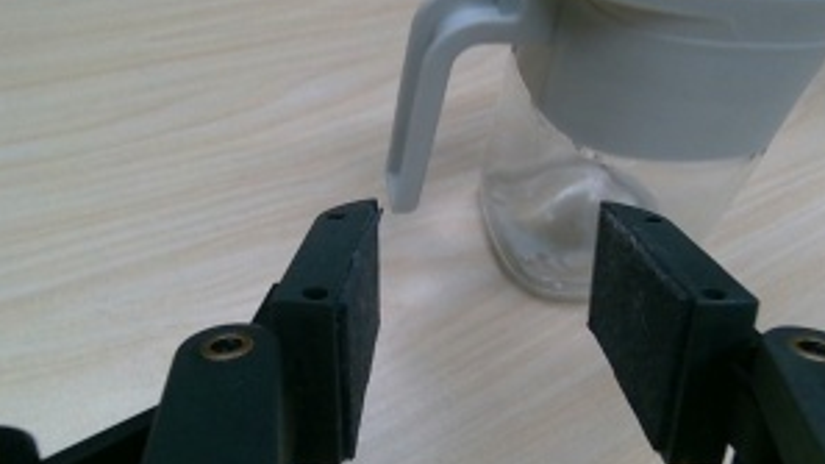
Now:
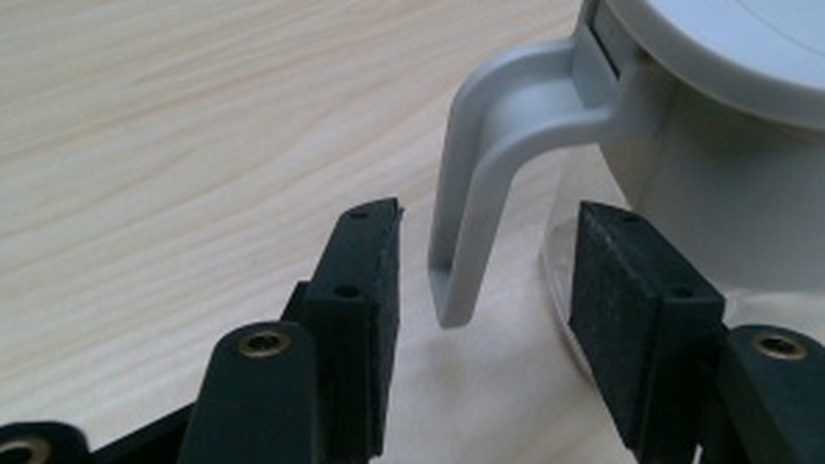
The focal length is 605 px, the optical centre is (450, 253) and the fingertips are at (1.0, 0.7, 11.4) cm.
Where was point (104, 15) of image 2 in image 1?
out of view
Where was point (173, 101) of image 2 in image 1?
[182, 56]
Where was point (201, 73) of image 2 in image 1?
[207, 38]
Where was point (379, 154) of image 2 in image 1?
[353, 109]
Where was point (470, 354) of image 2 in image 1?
[412, 250]
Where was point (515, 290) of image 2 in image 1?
[454, 212]
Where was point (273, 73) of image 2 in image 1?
[270, 44]
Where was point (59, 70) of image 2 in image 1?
[83, 24]
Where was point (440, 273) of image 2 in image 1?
[392, 176]
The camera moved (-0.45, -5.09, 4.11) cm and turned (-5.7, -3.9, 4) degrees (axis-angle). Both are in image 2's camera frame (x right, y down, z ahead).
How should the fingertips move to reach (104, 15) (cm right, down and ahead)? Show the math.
Match in image 1: out of view, so can't triangulate
Depth ~ 26.4 cm
Right of the camera ~ -15.3 cm
Down from the camera ~ -10.5 cm
Offset = (right, down, depth) - fingertips = (-15.3, -10.5, 26.4) - (1.0, 0.7, 11.4) = (-16.3, -11.2, 15.0) cm
Between the fingers? no
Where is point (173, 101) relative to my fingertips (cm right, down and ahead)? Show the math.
Match in image 1: (182, 56)
Lens distortion: small
Corrected for the turn = (182, 56) rotated by (5.7, 3.9, -4) degrees = (206, 12)
Shift in y = 12 - 101 = -89 px
Pixels from centre = 12 - 253 = -241 px
Depth = (focal length * move down - pixels from centre * move ahead) / shift = (605 * (-5.09) - (-241) * 4.11) / (-89) = (-3079.45 - (-990.51)) / (-89) = -2088.94 / (-89) = 23.5 cm
Right of the camera = (x - centre x) * depth / focal length = (173 - 450) * 23.5 / 605 = -10.8 cm
Down from the camera = (y - centre y) * depth / focal length = (101 - 253) * 23.5 / 605 = -5.9 cm
Offset = (right, down, depth) - fingertips = (-10.8, -5.9, 23.5) - (1.0, 0.7, 11.4) = (-11.8, -6.6, 12.1) cm
Between the fingers? no
